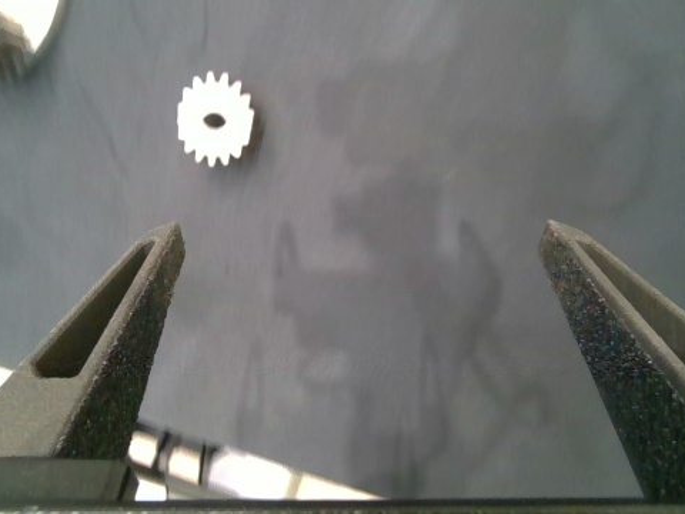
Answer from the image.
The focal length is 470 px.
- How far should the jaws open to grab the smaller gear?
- 4.3cm
